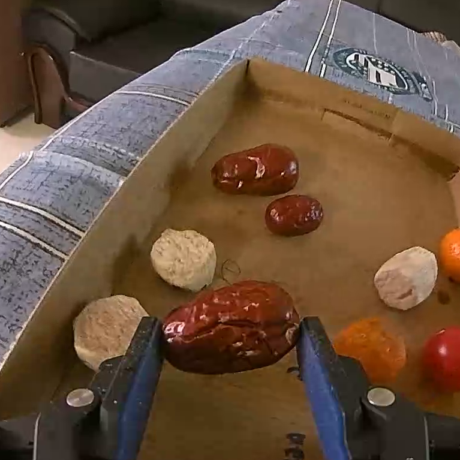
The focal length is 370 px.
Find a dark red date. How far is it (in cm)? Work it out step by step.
Position in the image: (294, 214)
Endpoints: (294, 195), (294, 235)
Size in the image = 235 - 195 = 40 px
Real size ≈ 2.1 cm
Depth = focal length × real size / size in the image = 370 × 2.1 / 40 = 19.4 cm
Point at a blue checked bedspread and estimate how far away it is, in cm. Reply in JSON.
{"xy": [4, 262], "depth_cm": 15.0}
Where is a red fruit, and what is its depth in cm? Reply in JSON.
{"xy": [450, 355], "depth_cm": 13.6}
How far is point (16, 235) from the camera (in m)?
0.160
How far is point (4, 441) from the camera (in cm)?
6.2
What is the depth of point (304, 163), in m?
0.239
